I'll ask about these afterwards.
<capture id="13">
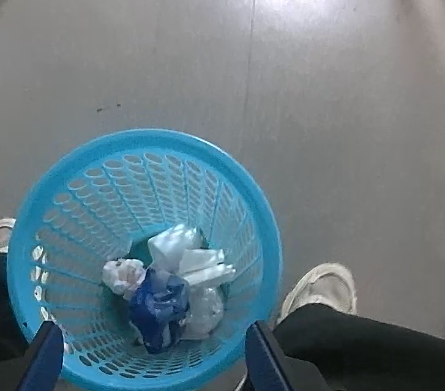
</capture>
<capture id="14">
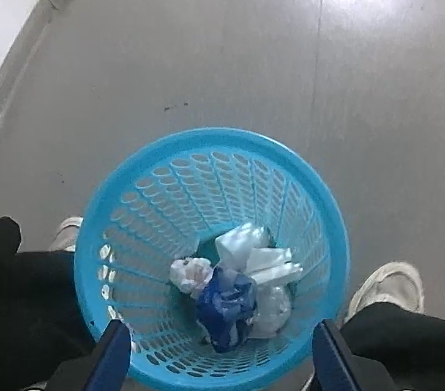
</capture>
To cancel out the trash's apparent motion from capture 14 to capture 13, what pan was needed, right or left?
Left
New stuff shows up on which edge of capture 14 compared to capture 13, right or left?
Left
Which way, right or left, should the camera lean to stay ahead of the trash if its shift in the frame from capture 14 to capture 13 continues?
Left
